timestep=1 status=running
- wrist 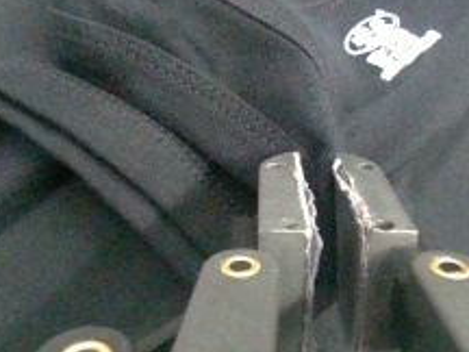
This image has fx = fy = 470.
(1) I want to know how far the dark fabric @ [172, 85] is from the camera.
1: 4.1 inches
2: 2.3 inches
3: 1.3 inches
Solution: 1
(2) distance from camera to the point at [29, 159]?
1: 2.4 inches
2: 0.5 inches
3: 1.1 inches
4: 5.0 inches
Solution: 4
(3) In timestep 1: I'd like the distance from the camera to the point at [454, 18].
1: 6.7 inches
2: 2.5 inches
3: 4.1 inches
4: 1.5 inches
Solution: 1
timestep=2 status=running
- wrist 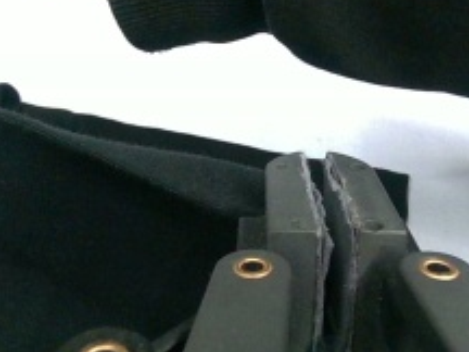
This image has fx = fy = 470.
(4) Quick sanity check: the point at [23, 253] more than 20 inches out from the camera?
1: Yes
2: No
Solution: 2
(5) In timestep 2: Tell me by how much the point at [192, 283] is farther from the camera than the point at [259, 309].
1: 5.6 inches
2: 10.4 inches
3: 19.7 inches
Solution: 1
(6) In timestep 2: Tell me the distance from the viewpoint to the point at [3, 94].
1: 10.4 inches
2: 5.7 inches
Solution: 1
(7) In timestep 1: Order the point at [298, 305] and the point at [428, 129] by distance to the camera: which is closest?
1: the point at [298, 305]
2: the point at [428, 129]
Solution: 1
